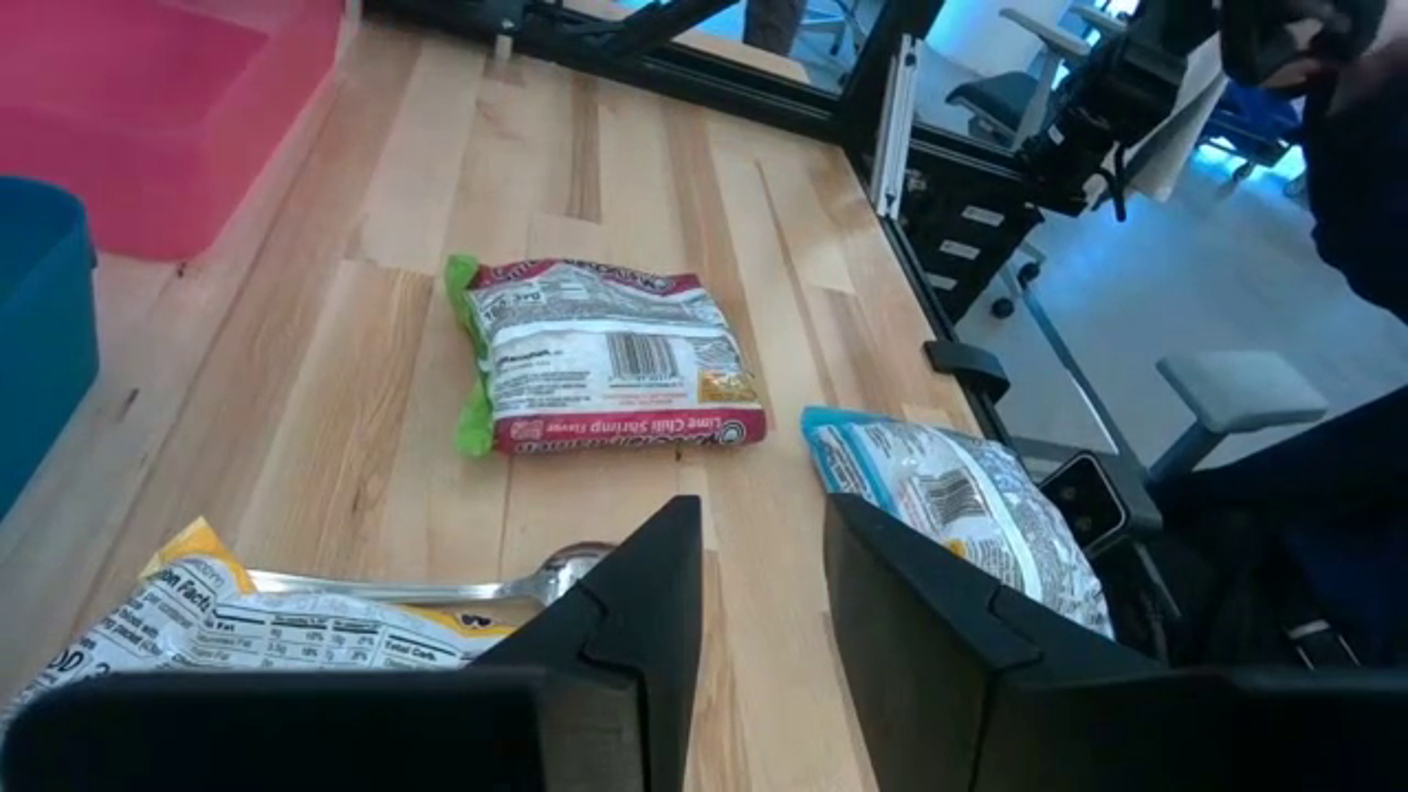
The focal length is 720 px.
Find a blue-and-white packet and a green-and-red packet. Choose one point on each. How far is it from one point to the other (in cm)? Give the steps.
Blue-and-white packet: at (966, 504), depth ≈ 31.2 cm
Green-and-red packet: at (599, 359), depth ≈ 30.1 cm
Offset across the image ≈ 17.1 cm
Depth offset = 31.2 - 30.1 = 1.1 cm
Straight-line distance = sqrt(offset across the image^2 + depth offset^2) = sqrt(17.1^2 + 1.1^2) = 17.1 cm
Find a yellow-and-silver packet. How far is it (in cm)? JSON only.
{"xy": [221, 628], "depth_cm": 18.7}
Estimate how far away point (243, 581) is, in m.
0.195
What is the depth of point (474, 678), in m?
0.035
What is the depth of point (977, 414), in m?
0.443
